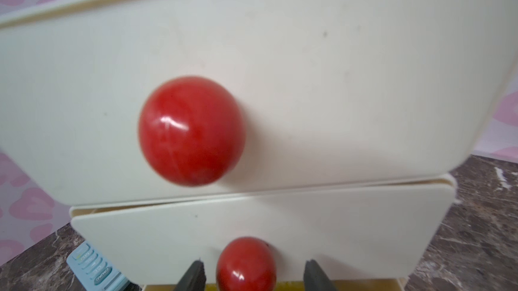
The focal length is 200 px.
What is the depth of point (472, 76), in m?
0.06
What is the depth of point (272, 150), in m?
0.08
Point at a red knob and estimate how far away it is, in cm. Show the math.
Location: (245, 264)
Endpoints: (216, 274), (276, 274)
Span in the image = 276 − 216 = 60 px
Physical span ≈ 2.8 cm
Distance = focal length × physical span ÷ span in the image = 200 × 2.8 ÷ 60 = 9.3 cm
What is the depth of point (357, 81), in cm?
6.3
